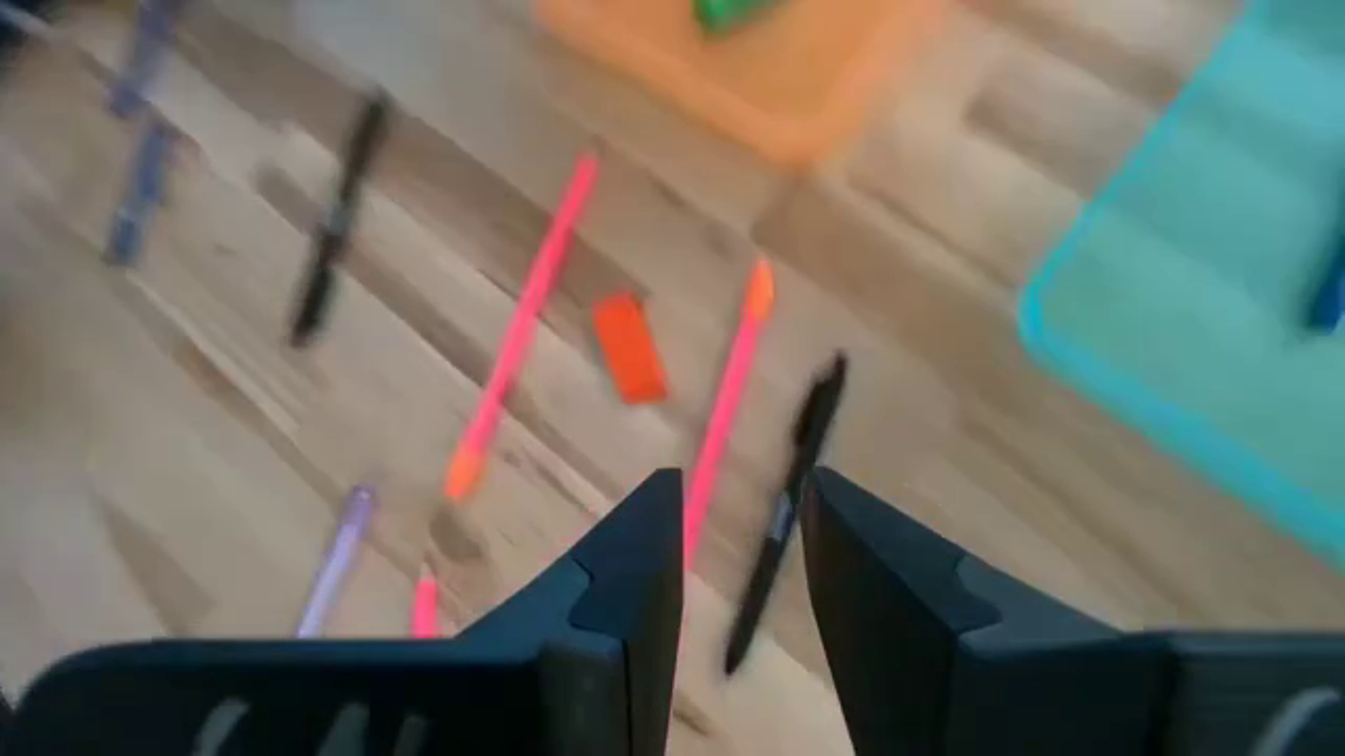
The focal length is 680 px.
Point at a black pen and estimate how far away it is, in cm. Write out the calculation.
Location: (824, 397)
Endpoints: (725, 666), (837, 356)
Size in pixels = sqrt((837 - 725)^2 + (666 - 356)^2) = 330 px
Physical size: about 14.1 cm
Distance from the camera = focal length * physical size / size in pixels = 680 * 14.1 / 330 = 29.1 cm
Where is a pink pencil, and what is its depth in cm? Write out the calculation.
Location: (469, 454)
Endpoints: (452, 500), (596, 157)
Size in pixels = sqrt((596 - 452)^2 + (500 - 157)^2) = 372 px
Physical size: about 17.9 cm
Distance from the camera = focal length * physical size / size in pixels = 680 * 17.9 / 372 = 32.7 cm
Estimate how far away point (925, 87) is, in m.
0.29
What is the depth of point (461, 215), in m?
0.34
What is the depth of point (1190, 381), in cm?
26.1
